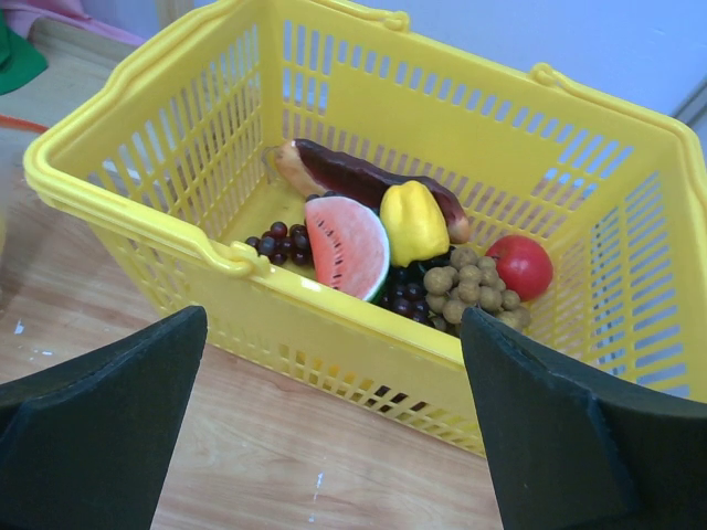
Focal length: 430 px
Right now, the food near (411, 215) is 316 mm from the gripper tips.
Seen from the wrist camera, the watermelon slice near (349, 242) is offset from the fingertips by 6 mm to the right.
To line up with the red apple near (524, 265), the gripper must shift right.
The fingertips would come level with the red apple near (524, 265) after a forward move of 230 mm.
